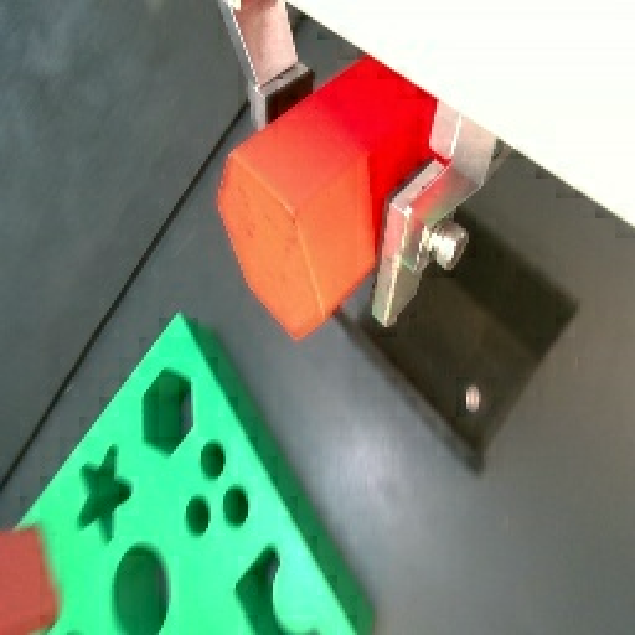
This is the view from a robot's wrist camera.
1. distance from the surface at [432, 532] to the dark fixture located at [487, 353] in m?
0.105 m
2. please estimate depth for the dark fixture located at [487, 353]
Give it in m.
0.284 m
3. the depth at the surface at [343, 331] in m?
0.329 m
